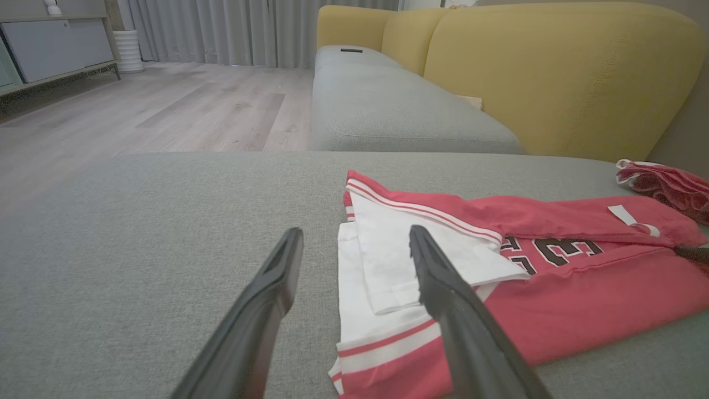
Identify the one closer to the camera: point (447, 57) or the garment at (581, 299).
The garment at (581, 299) is nearer.

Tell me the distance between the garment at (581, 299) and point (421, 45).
Just about 5.7 ft.

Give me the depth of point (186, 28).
Roughly 10.0 ft.

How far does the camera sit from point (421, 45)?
Looks like 5.2 ft.

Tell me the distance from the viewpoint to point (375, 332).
0.6 ft from the camera.

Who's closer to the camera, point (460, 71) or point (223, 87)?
Point (460, 71), I think.

